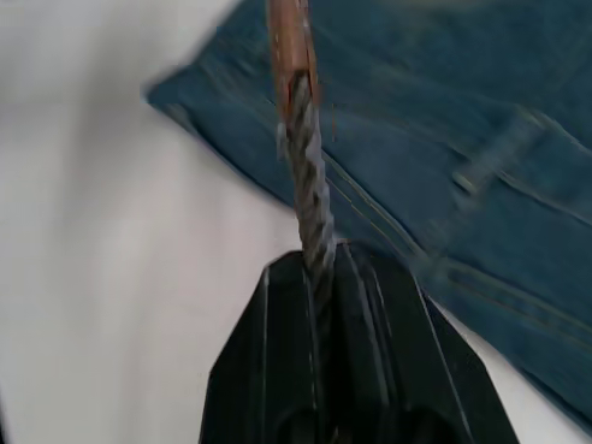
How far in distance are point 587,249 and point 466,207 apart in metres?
0.055

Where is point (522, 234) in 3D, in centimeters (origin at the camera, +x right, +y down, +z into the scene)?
(10.6, 0.6, 22.0)

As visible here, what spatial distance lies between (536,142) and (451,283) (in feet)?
0.289

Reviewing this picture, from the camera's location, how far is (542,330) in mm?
196

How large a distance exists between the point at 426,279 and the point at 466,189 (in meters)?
0.052

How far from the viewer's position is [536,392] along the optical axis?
0.192 metres

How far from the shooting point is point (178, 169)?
285mm

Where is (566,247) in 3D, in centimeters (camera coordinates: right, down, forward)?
(12.2, 1.1, 21.2)

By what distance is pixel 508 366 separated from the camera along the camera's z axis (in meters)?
0.196

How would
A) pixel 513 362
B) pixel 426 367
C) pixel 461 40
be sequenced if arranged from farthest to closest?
pixel 461 40, pixel 513 362, pixel 426 367

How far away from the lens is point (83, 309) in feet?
0.835

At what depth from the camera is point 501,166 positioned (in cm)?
23.6

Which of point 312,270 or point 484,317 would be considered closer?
point 312,270

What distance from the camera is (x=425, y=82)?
0.278 m

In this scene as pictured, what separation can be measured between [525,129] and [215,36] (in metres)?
0.205

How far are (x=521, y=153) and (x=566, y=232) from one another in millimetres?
47

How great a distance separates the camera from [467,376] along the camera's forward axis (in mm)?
62

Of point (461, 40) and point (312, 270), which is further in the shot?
point (461, 40)

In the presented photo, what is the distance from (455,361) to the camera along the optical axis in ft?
0.206

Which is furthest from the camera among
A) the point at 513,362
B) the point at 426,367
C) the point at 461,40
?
the point at 461,40

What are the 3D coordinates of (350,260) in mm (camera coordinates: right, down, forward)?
(9, 6, 77)

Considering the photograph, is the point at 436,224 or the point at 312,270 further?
the point at 436,224

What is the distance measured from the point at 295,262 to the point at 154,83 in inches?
10.92
